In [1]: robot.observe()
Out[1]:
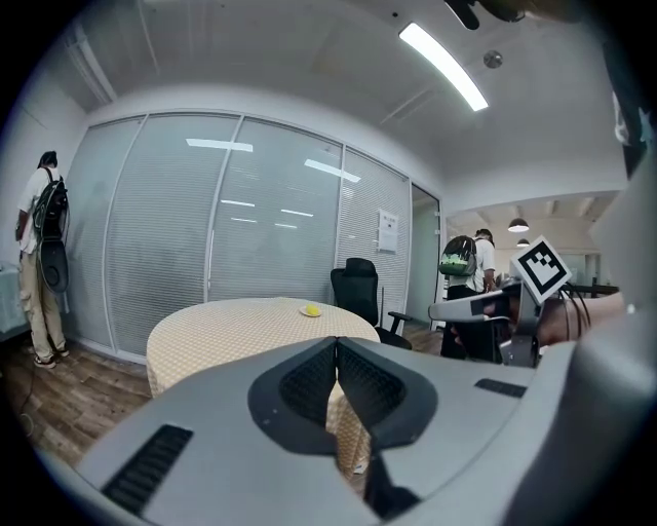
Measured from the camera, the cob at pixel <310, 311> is 0.83 m away.
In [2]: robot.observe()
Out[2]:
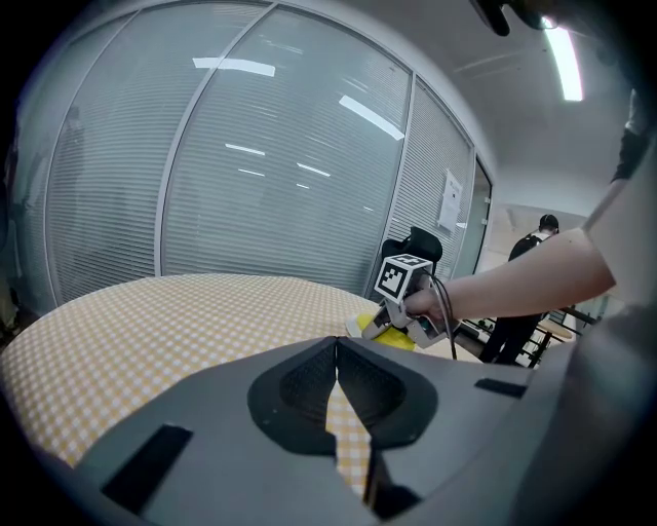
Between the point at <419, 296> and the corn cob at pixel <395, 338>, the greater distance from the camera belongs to the corn cob at pixel <395, 338>.
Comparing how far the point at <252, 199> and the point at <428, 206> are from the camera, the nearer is the point at <252, 199>.
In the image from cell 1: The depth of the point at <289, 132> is 1.22 m.
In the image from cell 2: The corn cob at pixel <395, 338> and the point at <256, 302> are 0.34 m apart.
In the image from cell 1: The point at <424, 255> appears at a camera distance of 2.32 m.
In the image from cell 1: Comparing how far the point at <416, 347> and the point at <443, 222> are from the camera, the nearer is the point at <416, 347>.
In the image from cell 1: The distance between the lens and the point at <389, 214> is 1.74 m.
